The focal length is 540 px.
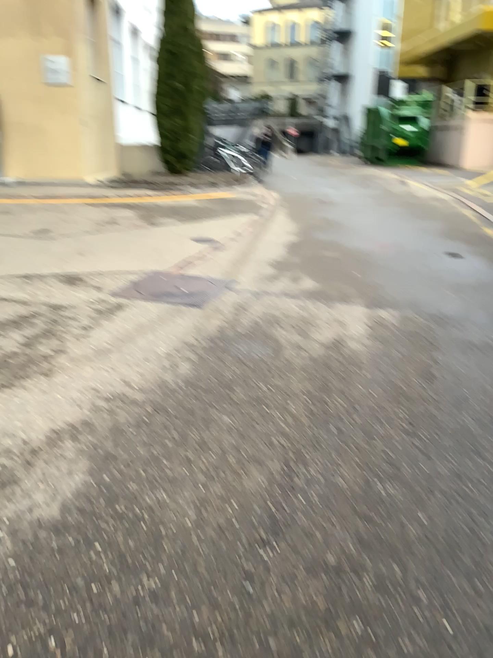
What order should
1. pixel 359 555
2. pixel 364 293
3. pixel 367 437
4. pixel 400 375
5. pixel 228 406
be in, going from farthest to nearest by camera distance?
1. pixel 364 293
2. pixel 400 375
3. pixel 228 406
4. pixel 367 437
5. pixel 359 555

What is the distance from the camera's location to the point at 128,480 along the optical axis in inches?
85.3

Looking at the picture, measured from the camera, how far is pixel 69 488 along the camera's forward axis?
2117 millimetres

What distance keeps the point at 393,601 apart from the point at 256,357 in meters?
1.84

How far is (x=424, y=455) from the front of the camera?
240 cm

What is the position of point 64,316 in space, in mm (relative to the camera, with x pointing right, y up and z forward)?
(-1298, 40, 3900)

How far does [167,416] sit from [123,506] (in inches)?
26.2

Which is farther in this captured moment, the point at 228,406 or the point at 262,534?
the point at 228,406

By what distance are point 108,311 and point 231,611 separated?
2.81m

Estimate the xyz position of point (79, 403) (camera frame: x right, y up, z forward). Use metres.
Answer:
(-0.84, -0.41, 2.75)

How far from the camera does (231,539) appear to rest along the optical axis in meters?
1.87

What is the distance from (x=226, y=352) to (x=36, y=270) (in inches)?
97.8

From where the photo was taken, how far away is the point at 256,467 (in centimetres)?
226

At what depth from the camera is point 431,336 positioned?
12.3ft

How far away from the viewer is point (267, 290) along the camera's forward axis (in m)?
4.68

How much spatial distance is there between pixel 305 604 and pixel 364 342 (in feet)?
7.29

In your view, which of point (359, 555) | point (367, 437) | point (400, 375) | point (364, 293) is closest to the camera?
point (359, 555)

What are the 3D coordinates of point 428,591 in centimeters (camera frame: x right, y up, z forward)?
(57, -84, 170)

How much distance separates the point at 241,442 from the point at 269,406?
0.37m

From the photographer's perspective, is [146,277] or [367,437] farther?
[146,277]

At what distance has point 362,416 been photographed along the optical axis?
2699 mm

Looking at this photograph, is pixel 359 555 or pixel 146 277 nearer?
pixel 359 555

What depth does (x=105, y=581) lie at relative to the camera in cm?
169
